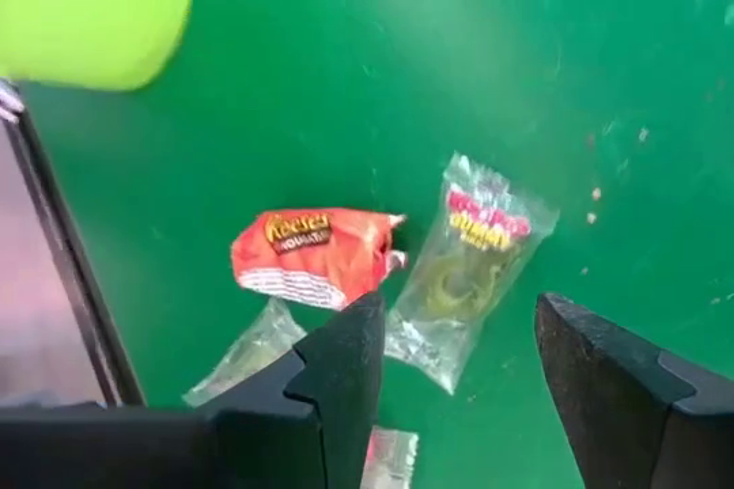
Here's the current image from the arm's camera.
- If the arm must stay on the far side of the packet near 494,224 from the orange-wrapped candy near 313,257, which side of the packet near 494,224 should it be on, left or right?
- Right.
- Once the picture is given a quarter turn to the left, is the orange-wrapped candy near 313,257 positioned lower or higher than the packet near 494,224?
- Lower.
